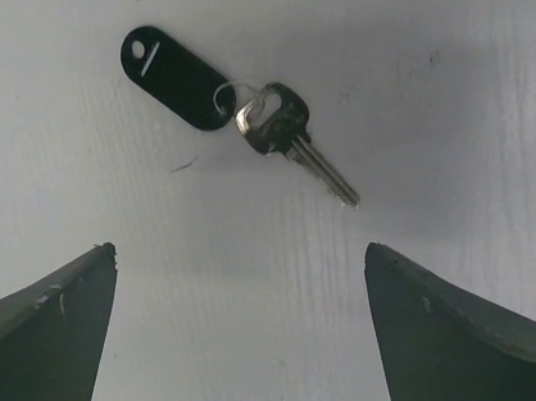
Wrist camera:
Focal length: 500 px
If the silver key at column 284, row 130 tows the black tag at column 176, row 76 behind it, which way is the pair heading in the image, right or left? right
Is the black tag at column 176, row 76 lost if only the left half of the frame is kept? no
